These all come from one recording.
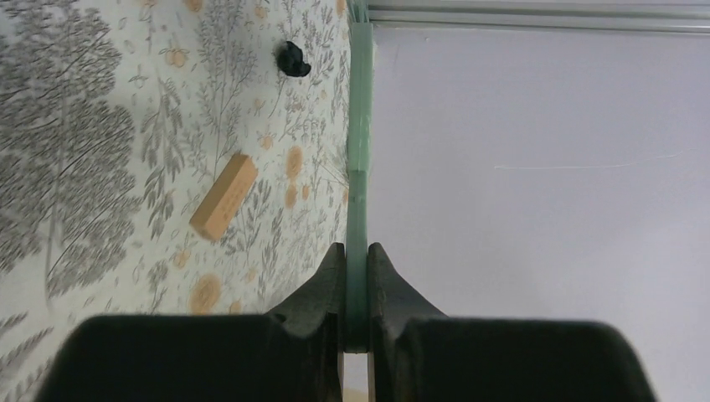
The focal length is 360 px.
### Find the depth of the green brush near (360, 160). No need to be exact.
Roughly 6 in.

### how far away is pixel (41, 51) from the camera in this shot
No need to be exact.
The depth is 7 in.

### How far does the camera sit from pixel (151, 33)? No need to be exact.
It's roughly 9 in from the lens.

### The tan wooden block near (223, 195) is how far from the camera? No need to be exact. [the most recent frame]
Looks like 11 in.

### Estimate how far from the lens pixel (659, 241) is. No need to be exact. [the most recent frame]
I'd estimate 20 in.

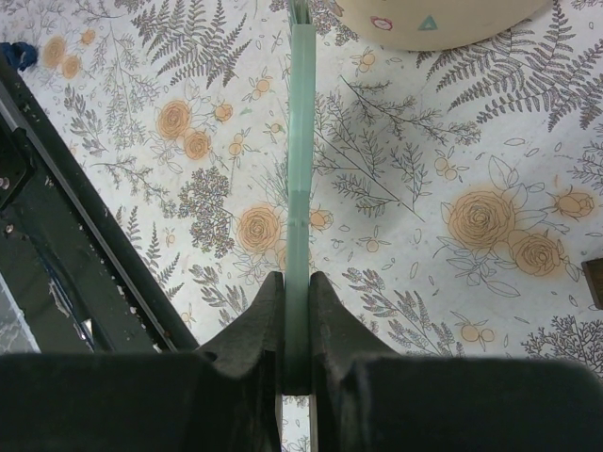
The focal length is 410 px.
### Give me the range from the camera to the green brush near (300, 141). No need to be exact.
I'd estimate 6 in.

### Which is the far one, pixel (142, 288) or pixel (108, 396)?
Pixel (142, 288) sits farther back.

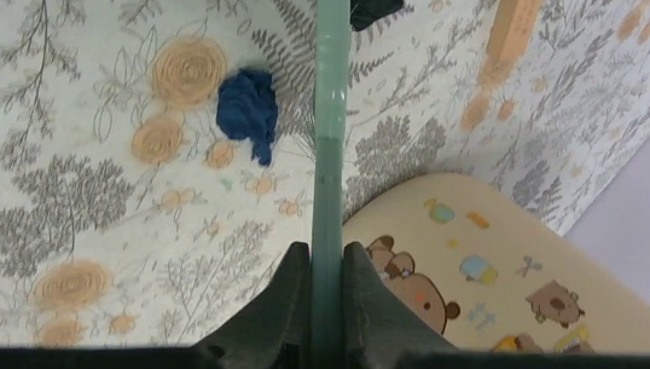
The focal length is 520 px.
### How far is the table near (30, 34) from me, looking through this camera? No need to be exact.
It's roughly 8 in from the lens.

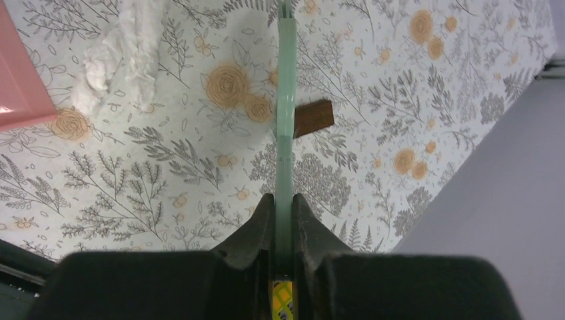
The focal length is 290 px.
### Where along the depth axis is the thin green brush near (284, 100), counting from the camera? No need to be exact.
Approximately 5 in.

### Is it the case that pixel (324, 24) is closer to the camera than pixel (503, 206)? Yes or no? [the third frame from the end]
No.

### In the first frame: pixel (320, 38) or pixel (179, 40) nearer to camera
Going with pixel (179, 40).

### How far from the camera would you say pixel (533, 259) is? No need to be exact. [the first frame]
22 in from the camera.

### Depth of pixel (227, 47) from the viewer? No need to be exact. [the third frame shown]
10 in.

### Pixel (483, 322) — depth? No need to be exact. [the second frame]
Roughly 11 in.

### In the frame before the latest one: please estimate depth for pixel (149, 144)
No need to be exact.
The camera is 11 in from pixel (149, 144).

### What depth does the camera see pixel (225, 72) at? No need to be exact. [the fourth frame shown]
I'd estimate 11 in.

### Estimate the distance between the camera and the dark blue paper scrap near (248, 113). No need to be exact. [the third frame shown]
The dark blue paper scrap near (248, 113) sits about 11 in away.

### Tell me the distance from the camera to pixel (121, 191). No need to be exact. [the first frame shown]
Somewhere near 9 in.

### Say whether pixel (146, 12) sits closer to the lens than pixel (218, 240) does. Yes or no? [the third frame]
Yes.

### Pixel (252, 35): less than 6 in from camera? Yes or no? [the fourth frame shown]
No.

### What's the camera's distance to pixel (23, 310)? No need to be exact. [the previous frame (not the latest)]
Approximately 12 in.

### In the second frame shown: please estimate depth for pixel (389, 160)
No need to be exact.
Roughly 12 in from the viewpoint.

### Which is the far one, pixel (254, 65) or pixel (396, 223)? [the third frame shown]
Probably pixel (396, 223).

